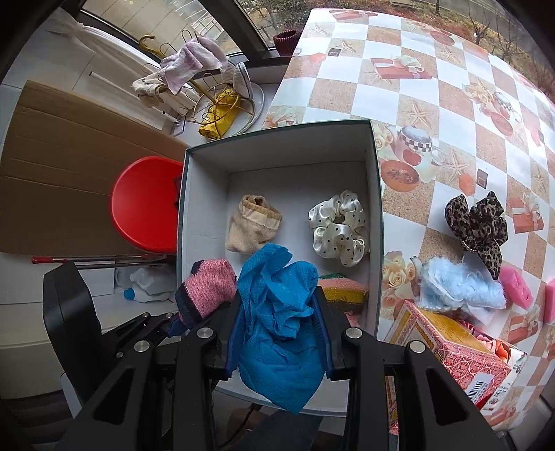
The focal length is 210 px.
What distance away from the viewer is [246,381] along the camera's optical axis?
0.311 ft

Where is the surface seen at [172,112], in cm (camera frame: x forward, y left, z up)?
(105.0, 66.8, 78.2)

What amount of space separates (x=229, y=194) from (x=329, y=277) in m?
0.19

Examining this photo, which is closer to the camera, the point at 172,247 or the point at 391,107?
the point at 391,107

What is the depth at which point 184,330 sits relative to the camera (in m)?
0.17

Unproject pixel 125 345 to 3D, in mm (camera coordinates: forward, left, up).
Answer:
(141, 143, -100)

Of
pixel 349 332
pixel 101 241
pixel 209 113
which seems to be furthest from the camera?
pixel 209 113

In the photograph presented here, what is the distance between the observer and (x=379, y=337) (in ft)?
0.76

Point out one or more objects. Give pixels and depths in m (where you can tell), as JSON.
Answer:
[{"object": "leopard scrunchie", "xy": [480, 227]}, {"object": "desk", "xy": [434, 104], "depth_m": 0.209}, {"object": "bunched blue cloth", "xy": [278, 312], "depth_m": 0.096}]

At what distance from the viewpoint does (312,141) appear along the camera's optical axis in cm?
20.7

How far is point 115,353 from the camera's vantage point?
0.12m

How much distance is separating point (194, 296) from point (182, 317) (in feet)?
0.08

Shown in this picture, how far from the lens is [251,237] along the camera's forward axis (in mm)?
243

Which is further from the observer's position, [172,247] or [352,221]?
[172,247]

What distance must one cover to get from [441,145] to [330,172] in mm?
170

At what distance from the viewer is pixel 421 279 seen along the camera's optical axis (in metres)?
0.20

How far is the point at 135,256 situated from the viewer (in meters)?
0.79

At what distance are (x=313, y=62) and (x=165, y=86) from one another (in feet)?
1.89
